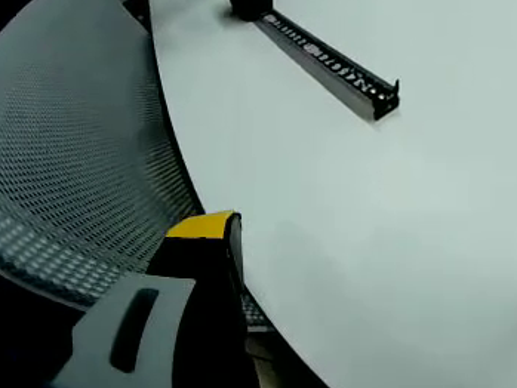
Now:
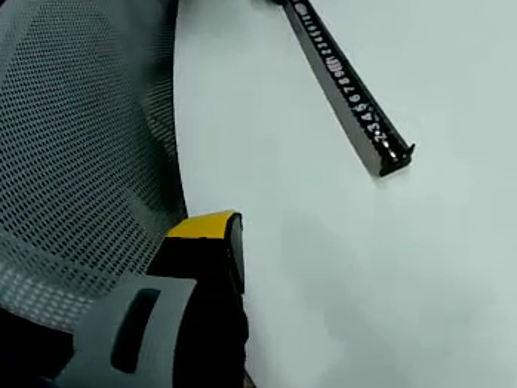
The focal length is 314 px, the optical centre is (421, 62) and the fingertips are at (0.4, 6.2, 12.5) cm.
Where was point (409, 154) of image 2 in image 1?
[396, 92]
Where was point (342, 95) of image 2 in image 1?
[325, 67]
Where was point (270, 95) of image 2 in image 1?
[258, 86]
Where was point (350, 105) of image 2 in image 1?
[334, 72]
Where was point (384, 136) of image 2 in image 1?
[370, 86]
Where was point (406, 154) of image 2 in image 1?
[393, 94]
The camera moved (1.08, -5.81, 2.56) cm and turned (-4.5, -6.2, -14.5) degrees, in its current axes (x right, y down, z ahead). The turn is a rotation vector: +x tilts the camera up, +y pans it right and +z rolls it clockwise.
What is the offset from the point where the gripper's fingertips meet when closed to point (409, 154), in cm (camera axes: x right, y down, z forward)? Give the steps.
Match in image 1: (396, 92)
Lens distortion: small
Without the rotation = (396, 92) rotated by (4.5, 6.2, 14.5) degrees = (426, 65)
Shift in y = 65 − 154 = -89 px
Pixels from centre = 65 − 62 = 3 px
Depth = (focal length × move down − pixels from centre × move ahead) / shift = (314 × (-5.81) − 3 × 2.56) / (-89) = (-1824.34 − 7.68) / (-89) = -1832.02 / (-89) = 20.6 cm
Right of the camera ≈ -0.8 cm
Down from the camera ≈ 6.2 cm
From the fingertips = (right, down, depth) − fingertips = (-0.8, 6.2, 20.6) − (0.4, 6.2, 12.5) = (-1.2, 0.0, 8.1) cm
Would closing now pinch that exact spot? no
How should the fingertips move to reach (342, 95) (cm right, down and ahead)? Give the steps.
Match in image 1: (325, 67)
Lens distortion: small
Without the rotation = (325, 67) rotated by (4.5, 6.2, 14.5) degrees = (365, 23)
Shift in y = 23 − 95 = -72 px
Pixels from centre = 23 − 62 = -39 px
Depth = (focal length × move down − pixels from centre × move ahead) / shift = (314 × (-5.81) − (-39) × 2.56) / (-72) = (-1824.34 − (-99.84)) / (-72) = -1724.5 / (-72) = 24.0 cm
Right of the camera ≈ -6.2 cm
Down from the camera ≈ 2.6 cm
From the fingertips = (right, down, depth) − fingertips = (-6.2, 2.6, 24.0) − (0.4, 6.2, 12.5) = (-6.6, -3.6, 11.5) cm
Would closing now pinch that exact spot? no
